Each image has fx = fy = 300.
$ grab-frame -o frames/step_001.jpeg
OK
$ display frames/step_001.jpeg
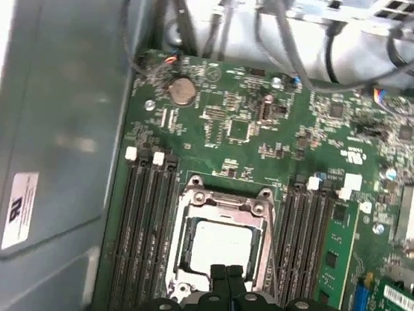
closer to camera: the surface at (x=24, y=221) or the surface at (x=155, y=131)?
The surface at (x=24, y=221).
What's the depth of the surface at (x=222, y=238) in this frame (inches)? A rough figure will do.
9 inches.
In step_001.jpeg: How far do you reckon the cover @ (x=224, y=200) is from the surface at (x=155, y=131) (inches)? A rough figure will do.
3 inches.
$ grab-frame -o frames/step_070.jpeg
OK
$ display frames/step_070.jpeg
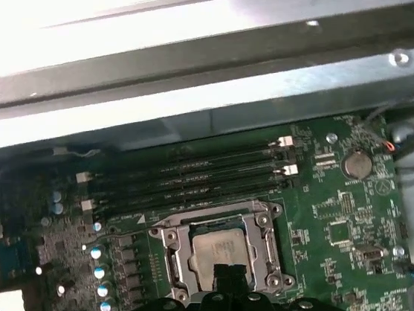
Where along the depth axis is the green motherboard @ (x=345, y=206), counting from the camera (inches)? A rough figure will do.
9 inches.
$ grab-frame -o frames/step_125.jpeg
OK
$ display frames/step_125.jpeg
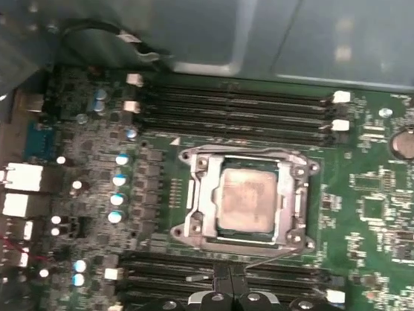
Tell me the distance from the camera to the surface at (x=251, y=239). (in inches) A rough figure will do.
8 inches.
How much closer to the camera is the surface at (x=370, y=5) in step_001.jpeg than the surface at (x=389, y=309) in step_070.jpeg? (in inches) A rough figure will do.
3 inches.
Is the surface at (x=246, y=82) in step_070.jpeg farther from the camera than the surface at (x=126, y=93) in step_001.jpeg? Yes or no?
No.
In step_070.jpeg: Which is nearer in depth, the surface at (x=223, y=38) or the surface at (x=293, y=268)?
The surface at (x=223, y=38).
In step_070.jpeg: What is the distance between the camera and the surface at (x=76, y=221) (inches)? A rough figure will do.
9 inches.
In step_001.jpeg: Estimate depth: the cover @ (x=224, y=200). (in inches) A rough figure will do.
9 inches.
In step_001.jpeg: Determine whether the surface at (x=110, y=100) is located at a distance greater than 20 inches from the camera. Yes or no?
No.
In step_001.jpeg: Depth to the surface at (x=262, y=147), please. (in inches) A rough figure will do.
9 inches.
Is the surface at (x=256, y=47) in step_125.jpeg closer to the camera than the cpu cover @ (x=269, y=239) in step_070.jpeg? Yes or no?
Yes.
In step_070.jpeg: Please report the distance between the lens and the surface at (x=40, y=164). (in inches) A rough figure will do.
8 inches.
